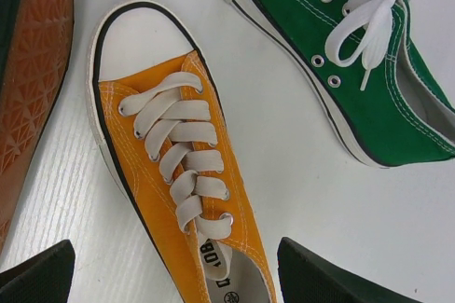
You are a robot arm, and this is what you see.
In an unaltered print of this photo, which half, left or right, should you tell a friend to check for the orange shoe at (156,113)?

left

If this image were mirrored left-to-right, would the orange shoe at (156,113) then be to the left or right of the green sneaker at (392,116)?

right

